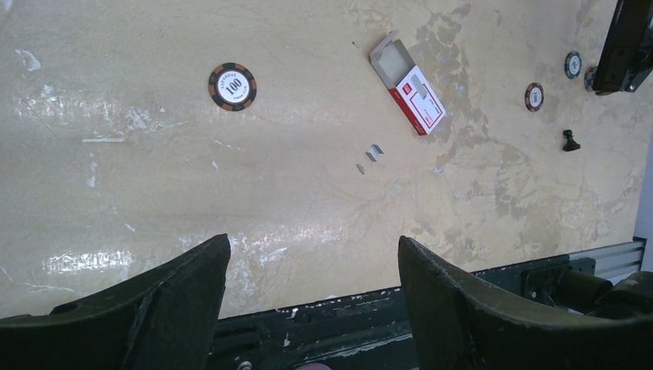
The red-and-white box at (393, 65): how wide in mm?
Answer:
40 mm
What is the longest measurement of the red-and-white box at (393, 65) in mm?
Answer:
109 mm
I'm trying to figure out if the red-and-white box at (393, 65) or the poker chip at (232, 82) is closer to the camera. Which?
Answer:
the poker chip
